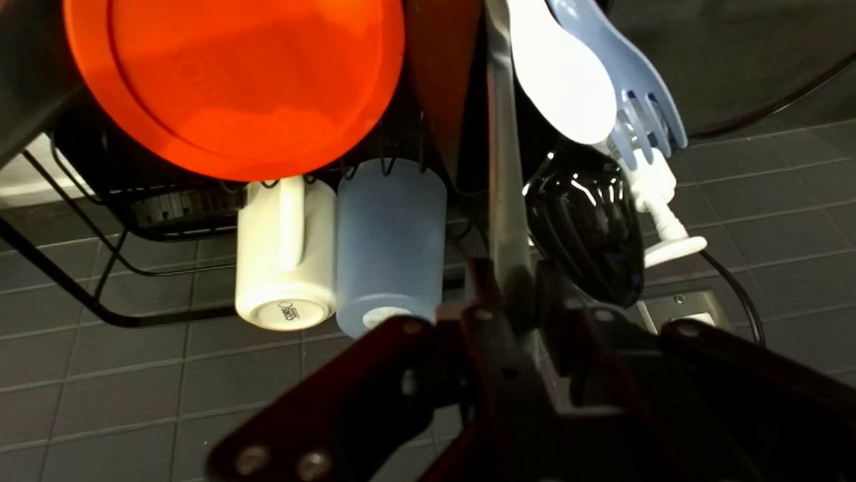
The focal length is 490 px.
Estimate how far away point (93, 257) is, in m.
0.457
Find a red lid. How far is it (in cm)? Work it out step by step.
Pixel: (247, 88)
Opposite edges: (91, 91), (394, 91)
Size in the image = 394 - 91 = 303 px
Actual size ~ 14.9 cm
Distance = focal length * actual size / size in the image = 490 * 14.9 / 303 = 24.1 cm
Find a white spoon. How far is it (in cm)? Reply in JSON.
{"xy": [568, 80], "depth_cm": 18.6}
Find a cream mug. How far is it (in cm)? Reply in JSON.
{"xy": [257, 235], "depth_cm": 33.8}
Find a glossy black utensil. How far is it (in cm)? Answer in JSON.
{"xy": [588, 221], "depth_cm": 21.0}
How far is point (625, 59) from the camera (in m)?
0.186
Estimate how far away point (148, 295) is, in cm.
43.0
